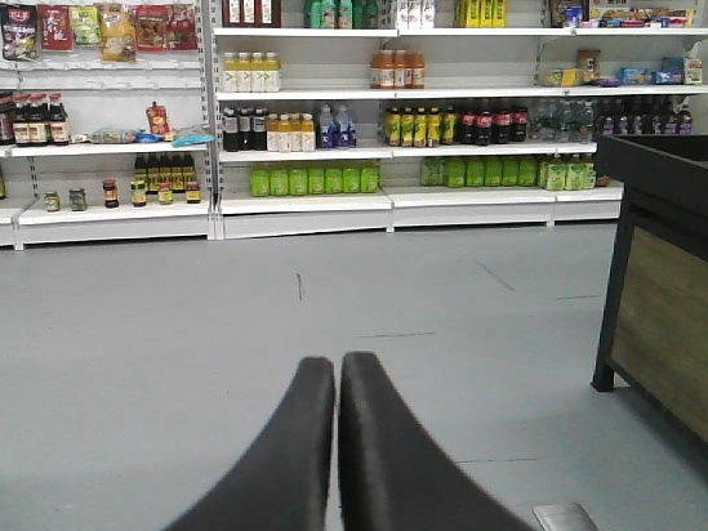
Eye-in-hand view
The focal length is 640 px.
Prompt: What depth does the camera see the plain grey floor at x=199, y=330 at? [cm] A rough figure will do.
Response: About 223 cm from the camera.

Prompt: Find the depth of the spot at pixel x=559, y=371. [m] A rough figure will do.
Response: Roughly 2.02 m.

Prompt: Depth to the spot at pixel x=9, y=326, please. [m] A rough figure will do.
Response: That's 2.24 m.

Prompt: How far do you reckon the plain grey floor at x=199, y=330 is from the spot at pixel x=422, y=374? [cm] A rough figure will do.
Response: Approximately 80 cm.

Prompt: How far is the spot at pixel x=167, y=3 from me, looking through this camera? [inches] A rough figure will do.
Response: It's roughly 122 in from the lens.

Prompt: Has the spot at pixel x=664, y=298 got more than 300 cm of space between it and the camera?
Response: No.

